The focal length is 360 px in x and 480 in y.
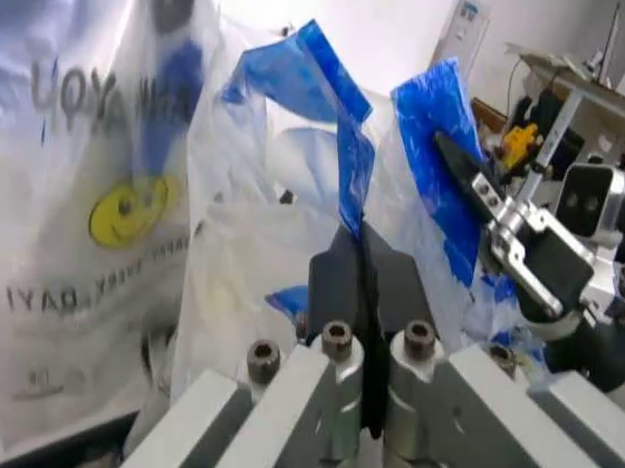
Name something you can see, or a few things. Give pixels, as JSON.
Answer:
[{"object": "garbage bag", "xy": [248, 274]}]

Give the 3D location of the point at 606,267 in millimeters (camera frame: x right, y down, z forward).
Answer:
(216, 19, 257)

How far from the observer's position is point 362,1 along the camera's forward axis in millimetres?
509

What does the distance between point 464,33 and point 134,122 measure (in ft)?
9.852

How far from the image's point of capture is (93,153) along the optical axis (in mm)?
307

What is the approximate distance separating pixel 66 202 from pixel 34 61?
83 mm

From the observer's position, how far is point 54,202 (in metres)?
0.301

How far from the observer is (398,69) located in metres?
0.624

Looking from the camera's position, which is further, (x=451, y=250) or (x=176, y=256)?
(x=176, y=256)

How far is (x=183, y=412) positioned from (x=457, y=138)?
0.235 m

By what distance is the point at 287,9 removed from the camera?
17.24 inches

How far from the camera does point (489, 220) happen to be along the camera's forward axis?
0.255m

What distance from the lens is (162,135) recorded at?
0.375 m

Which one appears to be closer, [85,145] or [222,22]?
[85,145]

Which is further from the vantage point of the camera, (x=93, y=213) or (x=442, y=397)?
(x=93, y=213)

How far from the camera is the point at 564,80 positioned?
1.473 m

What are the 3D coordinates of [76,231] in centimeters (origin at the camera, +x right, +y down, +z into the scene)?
(-20.0, -0.2, 31.3)

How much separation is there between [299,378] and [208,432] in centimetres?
1.9
